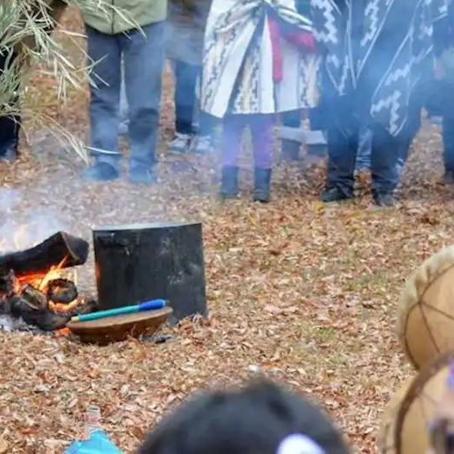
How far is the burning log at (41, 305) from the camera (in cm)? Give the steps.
Endpoints: (12, 294), (64, 327)
True size ≈ 30.1 cm
Size in the image = sqrt((64 - 12)^2 + (327 - 294)^2) = 62 px
Focal length ≈ 1420 px
Distance from the camera = focal length * true size / size in the image = 1420 * 30.1 / 62 = 689.4 cm
